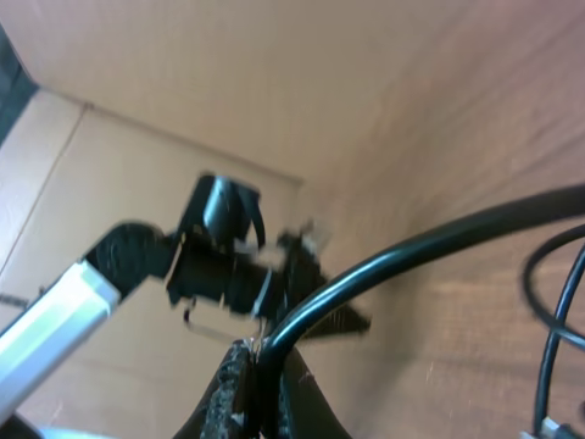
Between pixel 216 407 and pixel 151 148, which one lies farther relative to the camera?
pixel 151 148

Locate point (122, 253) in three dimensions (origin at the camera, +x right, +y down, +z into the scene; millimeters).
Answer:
(-158, 31, 359)

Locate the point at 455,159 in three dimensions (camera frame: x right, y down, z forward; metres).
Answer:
(0.182, -0.068, 0.450)

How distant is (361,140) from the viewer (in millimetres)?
756

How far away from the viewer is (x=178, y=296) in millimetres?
387

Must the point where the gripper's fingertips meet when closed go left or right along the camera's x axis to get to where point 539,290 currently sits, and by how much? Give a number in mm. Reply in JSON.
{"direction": "right", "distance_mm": 187}

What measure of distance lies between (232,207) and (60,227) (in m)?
0.69

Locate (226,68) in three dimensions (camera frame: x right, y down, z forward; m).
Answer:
(-0.128, -0.289, 0.751)

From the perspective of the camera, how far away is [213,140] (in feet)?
3.35

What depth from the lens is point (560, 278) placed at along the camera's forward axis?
0.942 feet

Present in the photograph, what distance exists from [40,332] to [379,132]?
0.56m

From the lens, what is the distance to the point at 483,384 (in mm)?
324

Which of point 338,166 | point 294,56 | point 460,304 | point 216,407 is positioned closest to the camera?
point 216,407

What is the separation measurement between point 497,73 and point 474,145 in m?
0.08

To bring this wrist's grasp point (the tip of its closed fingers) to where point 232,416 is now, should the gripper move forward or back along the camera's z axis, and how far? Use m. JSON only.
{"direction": "back", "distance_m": 0.035}

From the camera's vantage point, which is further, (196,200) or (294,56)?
(294,56)

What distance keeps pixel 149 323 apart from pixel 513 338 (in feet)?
2.58

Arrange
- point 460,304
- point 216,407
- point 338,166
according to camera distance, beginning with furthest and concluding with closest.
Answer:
point 338,166, point 460,304, point 216,407

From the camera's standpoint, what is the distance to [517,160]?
35.9 centimetres

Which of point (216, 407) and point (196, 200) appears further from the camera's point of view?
point (196, 200)

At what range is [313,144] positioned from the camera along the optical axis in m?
0.93

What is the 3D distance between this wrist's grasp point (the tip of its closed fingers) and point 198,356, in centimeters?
90.2

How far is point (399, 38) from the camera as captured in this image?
1.984ft

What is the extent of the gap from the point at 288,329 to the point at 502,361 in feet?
0.96

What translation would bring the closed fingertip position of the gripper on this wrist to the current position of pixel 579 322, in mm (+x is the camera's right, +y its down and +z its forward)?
(191, 33, 170)

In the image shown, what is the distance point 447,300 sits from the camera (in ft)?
1.29

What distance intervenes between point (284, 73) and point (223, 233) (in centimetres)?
45.1
